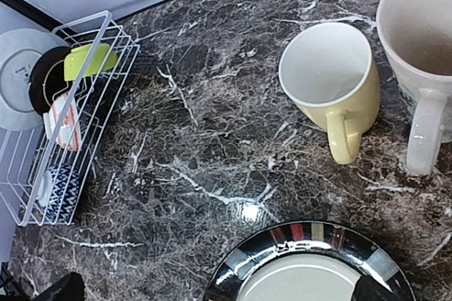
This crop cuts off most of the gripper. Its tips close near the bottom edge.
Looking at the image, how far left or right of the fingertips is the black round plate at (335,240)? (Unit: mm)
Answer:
Right 105 mm.
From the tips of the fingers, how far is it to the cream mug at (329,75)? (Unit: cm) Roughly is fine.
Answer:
24 cm.
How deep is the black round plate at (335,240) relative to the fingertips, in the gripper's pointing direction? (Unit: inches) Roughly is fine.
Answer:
5 in.
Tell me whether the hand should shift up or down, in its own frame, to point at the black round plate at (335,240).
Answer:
Down.
